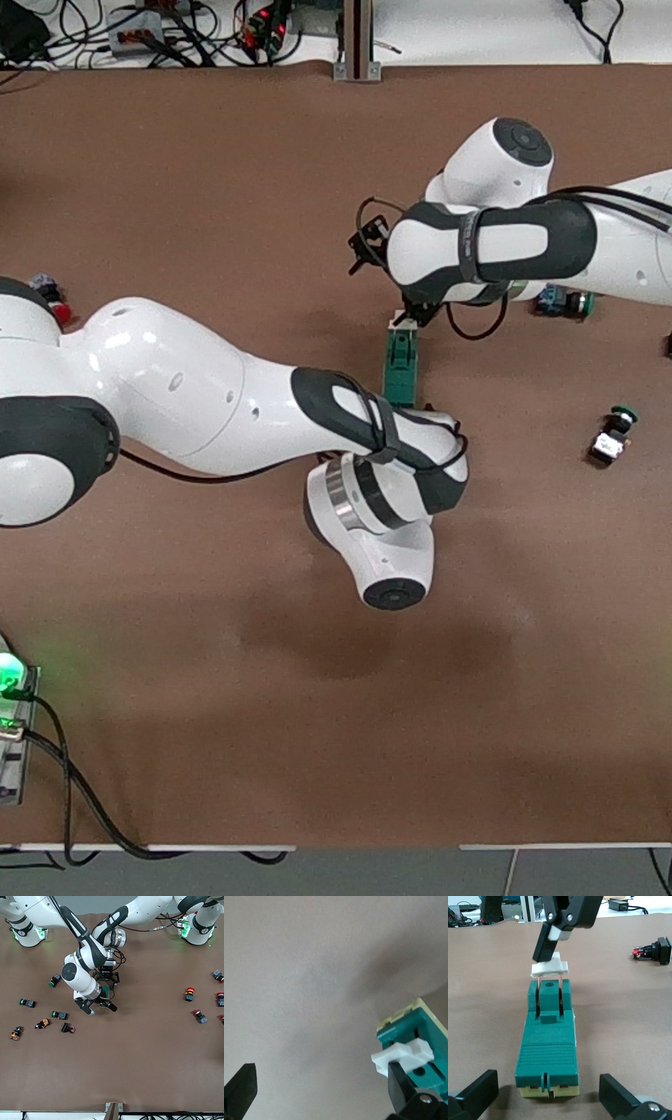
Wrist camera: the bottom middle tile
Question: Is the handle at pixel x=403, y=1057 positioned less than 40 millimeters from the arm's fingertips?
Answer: no

